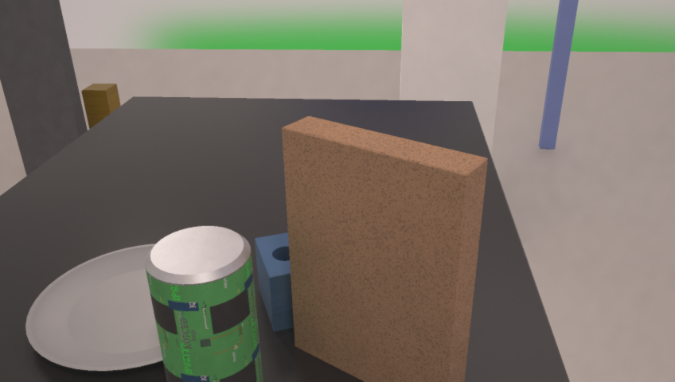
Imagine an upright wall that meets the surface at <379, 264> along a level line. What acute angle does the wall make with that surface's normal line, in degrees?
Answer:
Approx. 90 degrees.
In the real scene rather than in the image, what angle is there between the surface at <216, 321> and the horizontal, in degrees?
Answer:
Approx. 90 degrees.
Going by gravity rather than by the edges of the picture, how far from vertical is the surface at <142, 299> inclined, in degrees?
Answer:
Approx. 90 degrees.
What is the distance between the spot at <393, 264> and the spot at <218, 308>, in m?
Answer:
Approx. 0.11 metres.
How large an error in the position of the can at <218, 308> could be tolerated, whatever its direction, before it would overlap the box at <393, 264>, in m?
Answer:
Approx. 0.04 metres.
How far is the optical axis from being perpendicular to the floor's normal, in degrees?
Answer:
Approx. 26 degrees.
